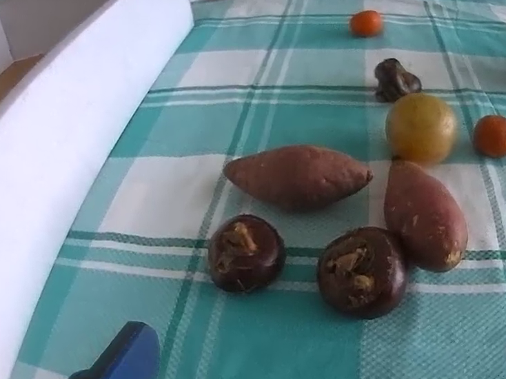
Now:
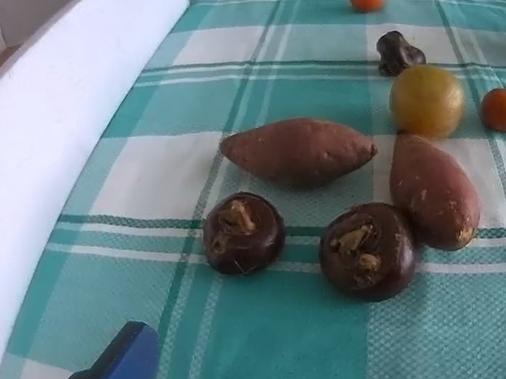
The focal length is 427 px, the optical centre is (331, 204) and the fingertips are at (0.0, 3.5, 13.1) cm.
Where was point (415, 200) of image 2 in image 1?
[407, 225]
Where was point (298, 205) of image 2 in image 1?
[297, 227]
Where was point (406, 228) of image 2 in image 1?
[398, 252]
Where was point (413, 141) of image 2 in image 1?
[407, 167]
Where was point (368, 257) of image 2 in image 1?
[362, 278]
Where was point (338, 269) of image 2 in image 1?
[334, 289]
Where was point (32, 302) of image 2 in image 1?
[42, 313]
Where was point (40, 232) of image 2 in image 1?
[50, 247]
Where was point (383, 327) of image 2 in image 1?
[375, 343]
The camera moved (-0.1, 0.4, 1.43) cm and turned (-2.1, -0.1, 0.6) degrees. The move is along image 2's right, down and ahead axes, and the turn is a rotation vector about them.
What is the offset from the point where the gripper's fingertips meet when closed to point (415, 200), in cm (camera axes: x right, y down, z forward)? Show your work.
Same point in image 1: (407, 225)
Lens distortion: small
Corrected for the turn = (407, 225) rotated by (2.1, 0.1, -0.6) degrees = (408, 209)
Shift in y = 209 - 200 = 9 px, too small to triangulate
Estimated depth ≈ 19.5 cm
Right of the camera = (x - centre x) × depth / focal length = (415 - 331) × 19.5 / 427 = 3.8 cm
Down from the camera = (y - centre y) × depth / focal length = (200 - 204) × 19.5 / 427 = -0.2 cm
Offset = (right, down, depth) - fingertips = (3.8, -0.2, 19.5) - (0.0, 3.5, 13.1) = (3.8, -3.7, 6.4) cm
Between the fingers? no
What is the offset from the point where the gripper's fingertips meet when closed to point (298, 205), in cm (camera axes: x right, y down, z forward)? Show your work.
Same point in image 1: (297, 227)
Lens distortion: small
Corrected for the turn = (297, 227) rotated by (2.1, 0.1, -0.6) degrees = (298, 212)
Shift in y = 212 - 205 = 7 px, too small to triangulate
Estimated depth ≈ 23.8 cm
Right of the camera = (x - centre x) × depth / focal length = (298 - 331) × 23.8 / 427 = -1.8 cm
Down from the camera = (y - centre y) × depth / focal length = (205 - 204) × 23.8 / 427 = 0.1 cm
Offset = (right, down, depth) - fingertips = (-1.8, 0.1, 23.8) - (0.0, 3.5, 13.1) = (-1.8, -3.4, 10.7) cm
Between the fingers? no
